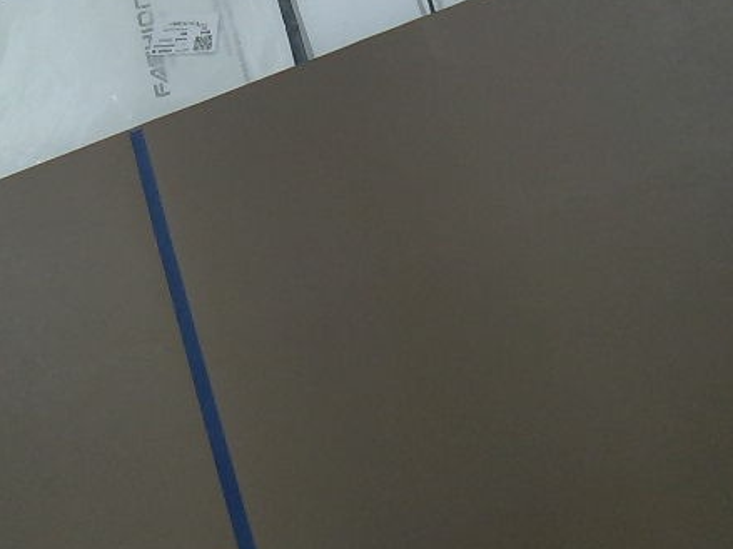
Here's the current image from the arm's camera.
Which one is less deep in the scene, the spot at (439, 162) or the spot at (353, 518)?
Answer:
The spot at (353, 518).
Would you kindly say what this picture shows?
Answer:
It shows a plain brown surface crossed by a narrow blue strip, with a pale, printed and labelled item beyond its edge.
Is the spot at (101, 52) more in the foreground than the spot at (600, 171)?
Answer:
No.
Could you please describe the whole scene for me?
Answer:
Most of the view is filled by a flat, dim brown surface with a blue stripe running down its left side. Beyond its slanted upper edge is a whitish area with large grey lettering and a small white label bearing a square printed code. Further along the top, there are pale panels separated by dark strips.
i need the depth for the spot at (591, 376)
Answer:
Around 17.0 in.
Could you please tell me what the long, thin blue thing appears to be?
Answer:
A strip of blue tape
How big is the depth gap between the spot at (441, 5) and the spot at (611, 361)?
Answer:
Around 7.1 in.
